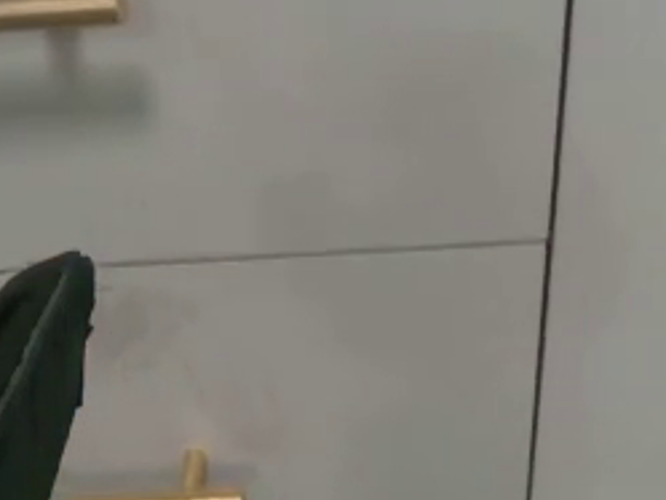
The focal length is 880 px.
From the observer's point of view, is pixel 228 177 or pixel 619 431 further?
pixel 619 431

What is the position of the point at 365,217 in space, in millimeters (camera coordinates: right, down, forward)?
(13, -12, 347)

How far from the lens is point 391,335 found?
388 mm

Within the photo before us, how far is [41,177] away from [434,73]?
0.15 metres

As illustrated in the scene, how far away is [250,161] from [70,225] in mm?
74

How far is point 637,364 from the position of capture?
41.3cm

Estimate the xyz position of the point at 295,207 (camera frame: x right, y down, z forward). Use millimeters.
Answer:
(-14, -16, 342)

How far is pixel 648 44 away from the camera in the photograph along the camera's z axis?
30.7 cm

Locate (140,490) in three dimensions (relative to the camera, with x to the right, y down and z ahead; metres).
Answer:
(-0.099, 0.125, 0.449)

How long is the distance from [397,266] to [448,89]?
0.08 metres

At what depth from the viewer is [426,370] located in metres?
0.40

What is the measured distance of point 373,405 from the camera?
1.366 ft

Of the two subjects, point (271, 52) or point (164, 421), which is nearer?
point (271, 52)

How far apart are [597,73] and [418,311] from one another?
0.12 meters

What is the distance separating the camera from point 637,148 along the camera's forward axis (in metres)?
0.33

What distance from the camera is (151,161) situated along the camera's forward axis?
1.068 ft

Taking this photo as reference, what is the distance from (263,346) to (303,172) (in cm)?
9.3

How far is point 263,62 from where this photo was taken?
30.4cm

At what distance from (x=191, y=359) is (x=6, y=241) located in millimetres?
94

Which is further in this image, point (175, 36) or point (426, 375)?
point (426, 375)

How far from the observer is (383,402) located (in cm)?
41.7
